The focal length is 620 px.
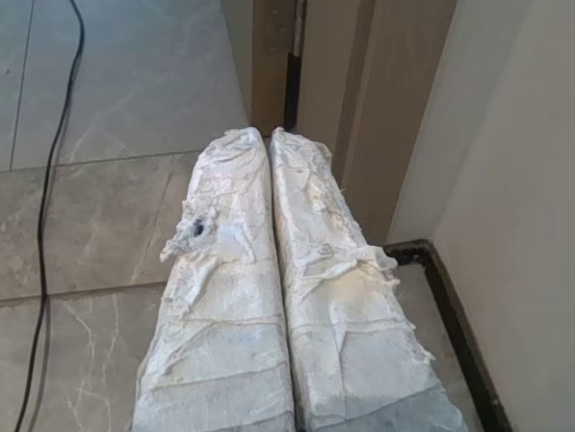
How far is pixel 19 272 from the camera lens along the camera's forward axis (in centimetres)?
86.5

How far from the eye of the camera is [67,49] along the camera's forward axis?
1.174m

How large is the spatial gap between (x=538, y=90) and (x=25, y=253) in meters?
0.700

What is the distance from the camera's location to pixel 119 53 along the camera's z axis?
1174 millimetres

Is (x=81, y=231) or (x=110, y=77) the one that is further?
(x=110, y=77)

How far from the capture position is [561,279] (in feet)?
2.160

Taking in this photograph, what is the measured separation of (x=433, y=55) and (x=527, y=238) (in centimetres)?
22.3

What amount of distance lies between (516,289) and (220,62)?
2.273 ft

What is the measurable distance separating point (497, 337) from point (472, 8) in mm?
396

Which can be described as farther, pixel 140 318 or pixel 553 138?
pixel 140 318

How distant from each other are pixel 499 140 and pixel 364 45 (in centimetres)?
20.4

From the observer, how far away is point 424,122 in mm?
721

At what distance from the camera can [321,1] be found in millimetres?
719

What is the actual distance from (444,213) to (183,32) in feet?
2.150

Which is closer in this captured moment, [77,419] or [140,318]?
[77,419]

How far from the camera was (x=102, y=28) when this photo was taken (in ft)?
3.999

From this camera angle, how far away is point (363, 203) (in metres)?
0.809

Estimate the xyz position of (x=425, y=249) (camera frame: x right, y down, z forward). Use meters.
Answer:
(0.191, 0.046, 0.922)

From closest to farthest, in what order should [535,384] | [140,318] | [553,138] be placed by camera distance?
1. [553,138]
2. [535,384]
3. [140,318]

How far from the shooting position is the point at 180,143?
1039 millimetres

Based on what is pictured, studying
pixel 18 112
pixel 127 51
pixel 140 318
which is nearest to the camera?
pixel 140 318

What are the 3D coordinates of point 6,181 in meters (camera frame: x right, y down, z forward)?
(-0.457, -0.055, 0.962)

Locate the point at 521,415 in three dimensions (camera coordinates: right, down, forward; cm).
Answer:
(26.7, 22.9, 76.8)
